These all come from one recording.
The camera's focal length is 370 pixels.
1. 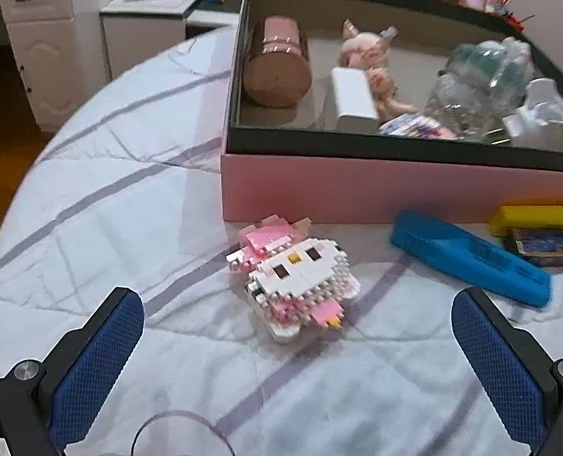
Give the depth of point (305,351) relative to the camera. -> approx. 15.0 cm
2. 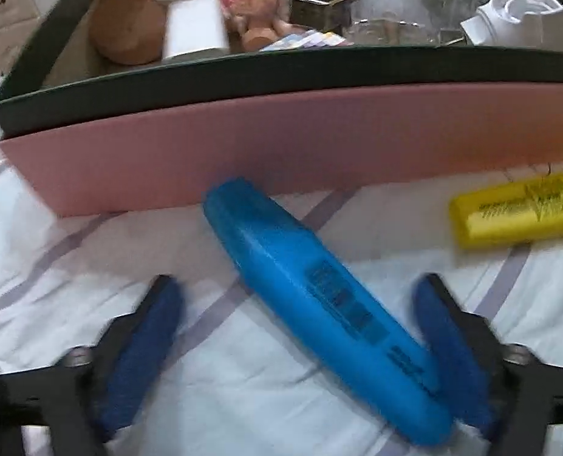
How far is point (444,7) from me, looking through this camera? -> approx. 15.5 cm
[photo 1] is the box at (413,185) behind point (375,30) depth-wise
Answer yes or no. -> no
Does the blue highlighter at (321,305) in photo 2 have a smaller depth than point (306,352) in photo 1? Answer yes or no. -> yes
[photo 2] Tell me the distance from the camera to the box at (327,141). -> approx. 11.2 cm
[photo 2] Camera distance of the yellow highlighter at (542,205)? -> approx. 11.3 cm
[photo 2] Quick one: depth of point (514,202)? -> approx. 11.6 cm
